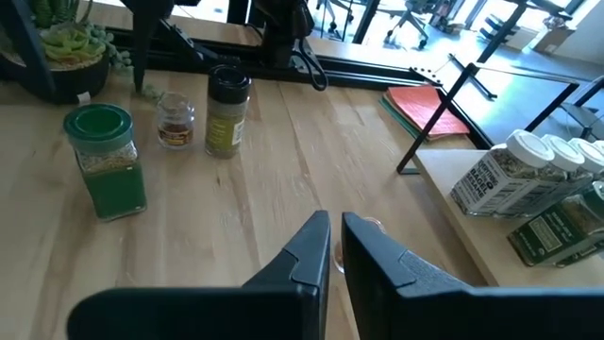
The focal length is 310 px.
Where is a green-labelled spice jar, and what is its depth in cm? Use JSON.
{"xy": [229, 83], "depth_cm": 31.9}
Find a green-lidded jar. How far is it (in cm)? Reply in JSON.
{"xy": [97, 124], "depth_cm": 23.4}
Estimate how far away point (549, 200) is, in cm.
37.4
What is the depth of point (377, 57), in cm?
68.9
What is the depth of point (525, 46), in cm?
381.1
